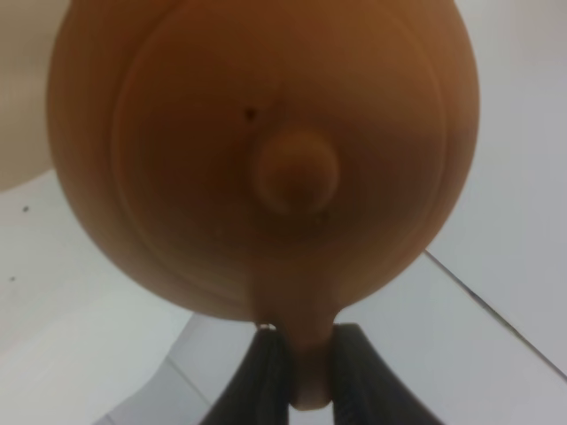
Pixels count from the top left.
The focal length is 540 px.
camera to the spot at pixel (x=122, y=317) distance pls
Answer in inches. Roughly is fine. roughly 18 in
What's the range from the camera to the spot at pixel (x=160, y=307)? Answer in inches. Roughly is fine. roughly 21 in
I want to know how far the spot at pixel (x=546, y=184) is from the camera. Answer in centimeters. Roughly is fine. roughly 42 cm
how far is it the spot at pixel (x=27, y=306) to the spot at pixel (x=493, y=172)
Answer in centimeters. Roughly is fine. roughly 35 cm
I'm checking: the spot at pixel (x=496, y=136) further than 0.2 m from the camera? yes
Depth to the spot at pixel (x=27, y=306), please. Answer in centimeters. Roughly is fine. roughly 32 cm
